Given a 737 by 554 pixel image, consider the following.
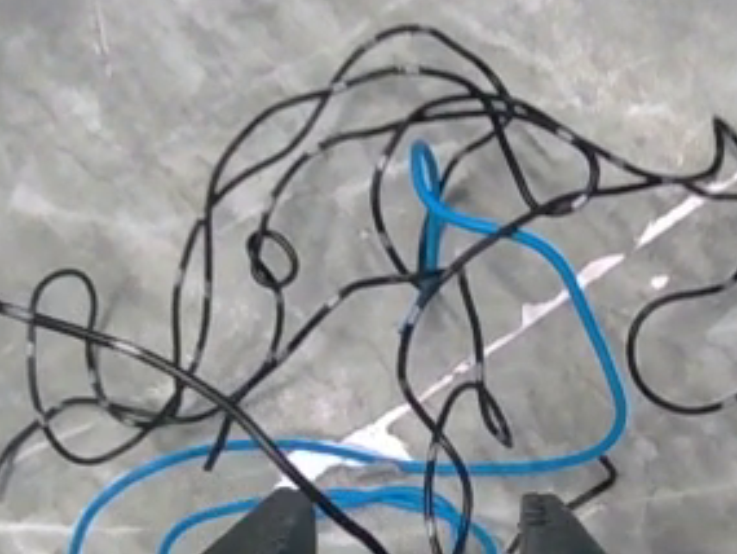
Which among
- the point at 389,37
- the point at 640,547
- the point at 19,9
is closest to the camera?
the point at 640,547

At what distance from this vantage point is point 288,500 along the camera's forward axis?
143 mm

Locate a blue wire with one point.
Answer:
(598, 340)

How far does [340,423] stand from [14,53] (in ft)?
0.357

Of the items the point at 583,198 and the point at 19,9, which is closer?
the point at 583,198

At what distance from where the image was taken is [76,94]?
25.0 cm

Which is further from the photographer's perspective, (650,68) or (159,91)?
(159,91)

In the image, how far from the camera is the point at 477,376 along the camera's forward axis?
0.718 feet

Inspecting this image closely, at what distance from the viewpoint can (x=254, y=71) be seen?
0.777 ft

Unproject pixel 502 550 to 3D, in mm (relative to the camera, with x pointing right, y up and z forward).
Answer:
(27, -54, 216)

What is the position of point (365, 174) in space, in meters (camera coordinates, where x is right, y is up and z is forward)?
(0.000, 0.020, 0.228)

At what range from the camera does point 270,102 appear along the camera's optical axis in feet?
0.772

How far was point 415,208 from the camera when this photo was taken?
22.5 centimetres

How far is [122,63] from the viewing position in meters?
0.246

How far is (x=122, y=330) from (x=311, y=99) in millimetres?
63

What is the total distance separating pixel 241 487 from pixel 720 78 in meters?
0.125

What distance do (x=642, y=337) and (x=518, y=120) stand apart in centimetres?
4.8

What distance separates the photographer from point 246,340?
234 millimetres
